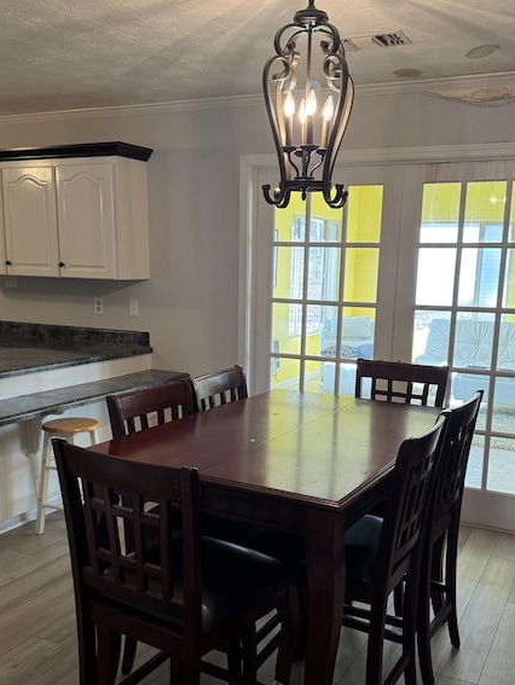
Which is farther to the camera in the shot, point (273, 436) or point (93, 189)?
point (93, 189)

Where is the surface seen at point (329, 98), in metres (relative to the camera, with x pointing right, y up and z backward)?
(0.21, 0.70, -1.96)

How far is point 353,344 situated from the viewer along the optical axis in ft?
12.7

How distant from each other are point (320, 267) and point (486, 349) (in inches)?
41.6

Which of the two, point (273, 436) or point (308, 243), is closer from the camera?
point (273, 436)

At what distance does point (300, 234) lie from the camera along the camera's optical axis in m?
3.94

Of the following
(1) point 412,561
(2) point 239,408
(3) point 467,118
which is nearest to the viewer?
(1) point 412,561

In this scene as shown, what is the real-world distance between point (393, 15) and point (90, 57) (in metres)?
1.46

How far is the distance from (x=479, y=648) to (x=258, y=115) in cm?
303

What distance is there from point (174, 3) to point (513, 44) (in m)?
1.44

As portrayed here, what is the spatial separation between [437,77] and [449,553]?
2.37 metres

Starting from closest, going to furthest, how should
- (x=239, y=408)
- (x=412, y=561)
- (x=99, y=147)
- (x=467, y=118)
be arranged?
(x=412, y=561)
(x=239, y=408)
(x=467, y=118)
(x=99, y=147)

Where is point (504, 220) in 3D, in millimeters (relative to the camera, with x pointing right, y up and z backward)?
(1283, 627, -3443)

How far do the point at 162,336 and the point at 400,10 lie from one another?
97.2 inches

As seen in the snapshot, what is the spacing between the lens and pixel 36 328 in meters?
4.81

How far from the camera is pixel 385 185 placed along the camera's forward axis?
3.70 m

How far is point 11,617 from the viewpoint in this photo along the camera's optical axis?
2.59 metres

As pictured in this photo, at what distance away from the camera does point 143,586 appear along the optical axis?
61.6 inches

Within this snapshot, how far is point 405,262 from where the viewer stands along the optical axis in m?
3.67

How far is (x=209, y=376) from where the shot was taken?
112 inches

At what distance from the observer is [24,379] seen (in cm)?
348

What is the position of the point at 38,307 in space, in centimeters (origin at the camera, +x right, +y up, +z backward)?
(-159, 24, -480)
